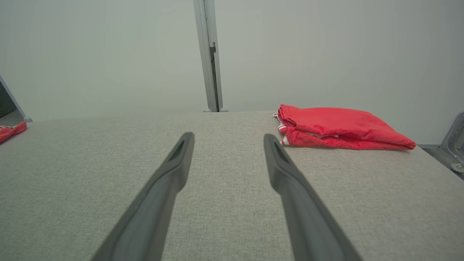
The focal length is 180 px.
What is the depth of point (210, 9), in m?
0.570
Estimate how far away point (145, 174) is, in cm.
25.8
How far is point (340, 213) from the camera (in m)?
0.193
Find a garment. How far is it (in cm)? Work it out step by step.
Position in the image: (327, 127)
Edge pixels: (281, 124), (396, 132)
Span in the image = √((396 − 281)² + (132 − 124)²) = 115 px
True span ≈ 19.7 cm
Depth = focal length × true span ÷ span in the image = 180 × 19.7 ÷ 115 = 30.8 cm
